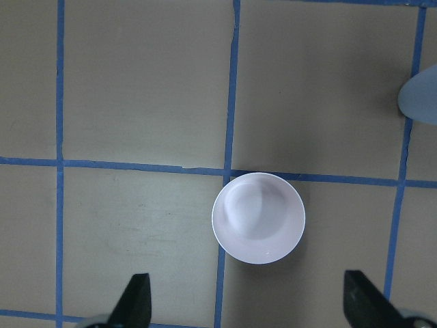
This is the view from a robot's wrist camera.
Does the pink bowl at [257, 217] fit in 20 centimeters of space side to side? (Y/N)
Y
